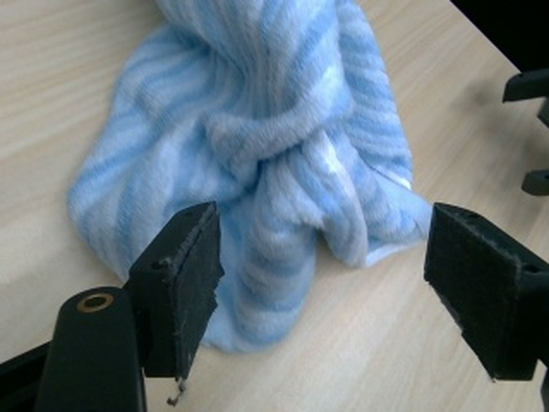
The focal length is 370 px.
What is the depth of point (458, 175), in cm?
27.2
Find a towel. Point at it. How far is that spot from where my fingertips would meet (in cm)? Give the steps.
Where the fingertips would meet: pixel (323, 231), depth: about 11.4 cm
Towel: pixel (253, 126), depth: about 12.5 cm
Forward = object depth - fingertip depth = 12.5 - 11.4 = 1.1 cm
Right of the fingertips: about -2.3 cm
Down from the fingertips: about -3.4 cm
Distance = sqrt(forward^2 + right^2 + down^2) = sqrt(1.1^2 + (-2.3)^2 + (-3.4)^2) = 4.2 cm
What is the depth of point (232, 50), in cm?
15.1
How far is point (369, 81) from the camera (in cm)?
18.4
